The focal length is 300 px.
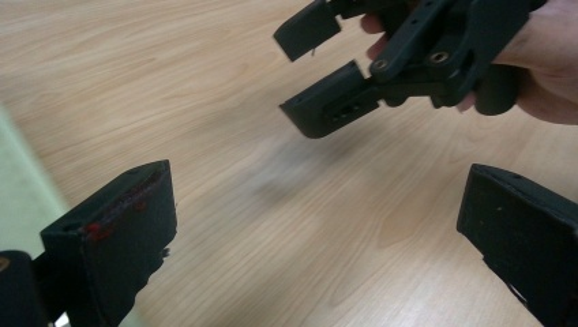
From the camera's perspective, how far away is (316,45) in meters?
0.200

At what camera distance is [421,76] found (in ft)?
0.350

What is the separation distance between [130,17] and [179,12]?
0.056 metres

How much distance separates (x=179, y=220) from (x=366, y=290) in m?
0.140

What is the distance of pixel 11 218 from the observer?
0.193 m

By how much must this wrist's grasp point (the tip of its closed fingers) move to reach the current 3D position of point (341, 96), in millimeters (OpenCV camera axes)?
(13, -36, 13)

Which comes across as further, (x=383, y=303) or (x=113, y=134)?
(x=113, y=134)

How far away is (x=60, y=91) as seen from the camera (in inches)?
10.30

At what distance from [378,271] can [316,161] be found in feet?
0.336

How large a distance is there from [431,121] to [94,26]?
383 mm

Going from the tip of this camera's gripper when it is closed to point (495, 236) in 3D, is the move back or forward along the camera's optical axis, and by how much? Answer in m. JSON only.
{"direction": "back", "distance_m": 0.036}

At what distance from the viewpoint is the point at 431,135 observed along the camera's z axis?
30.7 centimetres

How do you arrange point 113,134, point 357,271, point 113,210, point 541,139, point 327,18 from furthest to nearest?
point 541,139 → point 113,134 → point 357,271 → point 327,18 → point 113,210

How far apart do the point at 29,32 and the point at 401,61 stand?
37.4 cm

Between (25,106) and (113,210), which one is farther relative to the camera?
(25,106)

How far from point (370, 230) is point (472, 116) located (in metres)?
0.210

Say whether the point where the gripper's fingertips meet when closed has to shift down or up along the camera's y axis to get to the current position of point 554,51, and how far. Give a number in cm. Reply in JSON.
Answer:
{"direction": "up", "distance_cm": 5.4}

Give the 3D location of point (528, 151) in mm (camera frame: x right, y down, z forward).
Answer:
(257, -13, 316)

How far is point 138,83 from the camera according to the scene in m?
0.283

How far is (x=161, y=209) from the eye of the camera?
0.261ft

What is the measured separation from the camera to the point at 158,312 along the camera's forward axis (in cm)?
17.6

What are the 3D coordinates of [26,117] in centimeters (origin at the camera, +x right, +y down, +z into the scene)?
(-21.5, -3.8, 24.0)

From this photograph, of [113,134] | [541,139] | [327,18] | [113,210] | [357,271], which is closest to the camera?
[113,210]

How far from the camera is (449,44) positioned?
0.104m

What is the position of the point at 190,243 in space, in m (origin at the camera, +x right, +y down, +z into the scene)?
(-0.068, 0.055, 0.203)

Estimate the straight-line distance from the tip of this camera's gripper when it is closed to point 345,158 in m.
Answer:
0.162

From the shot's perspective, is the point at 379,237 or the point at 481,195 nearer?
the point at 481,195
